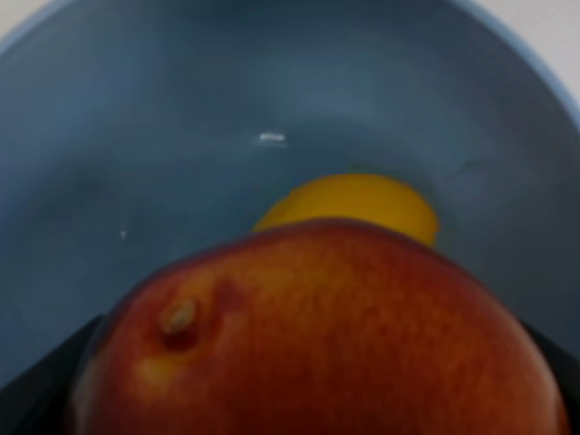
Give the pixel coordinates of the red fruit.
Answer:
(316,335)

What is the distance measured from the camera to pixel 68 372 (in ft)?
0.346

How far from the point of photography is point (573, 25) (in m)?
0.239

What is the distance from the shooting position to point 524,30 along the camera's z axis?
24.0 cm

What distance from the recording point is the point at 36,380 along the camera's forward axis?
3.81 inches

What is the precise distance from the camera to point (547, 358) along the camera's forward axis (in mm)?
107

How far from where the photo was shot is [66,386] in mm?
103

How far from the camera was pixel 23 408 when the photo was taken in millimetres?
90
